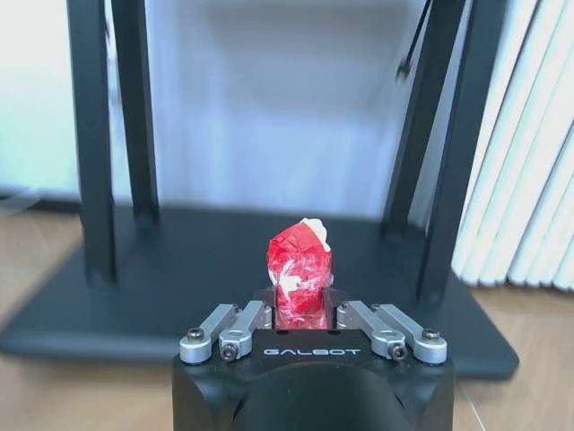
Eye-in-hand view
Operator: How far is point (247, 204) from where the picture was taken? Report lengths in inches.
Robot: Close to 33.1 inches.
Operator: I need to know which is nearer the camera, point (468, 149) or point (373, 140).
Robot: The nearer one is point (468, 149).
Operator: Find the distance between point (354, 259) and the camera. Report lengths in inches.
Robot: Depth: 27.0 inches.
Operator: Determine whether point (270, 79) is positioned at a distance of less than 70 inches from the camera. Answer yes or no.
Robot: Yes.
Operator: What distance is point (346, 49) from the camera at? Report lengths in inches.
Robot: About 27.7 inches.
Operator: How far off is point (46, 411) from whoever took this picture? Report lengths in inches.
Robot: Somewhere near 18.1 inches.
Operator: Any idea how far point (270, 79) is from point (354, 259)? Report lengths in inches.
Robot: About 16.0 inches, straight-line.
